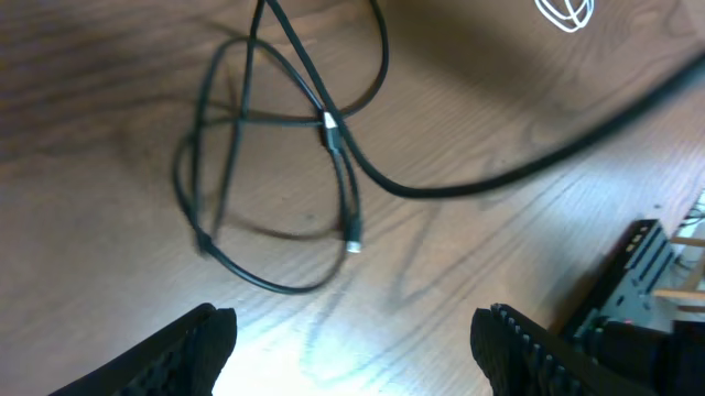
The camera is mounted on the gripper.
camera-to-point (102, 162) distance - 23.3 cm
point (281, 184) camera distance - 28.1 cm
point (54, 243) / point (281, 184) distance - 14.8 cm
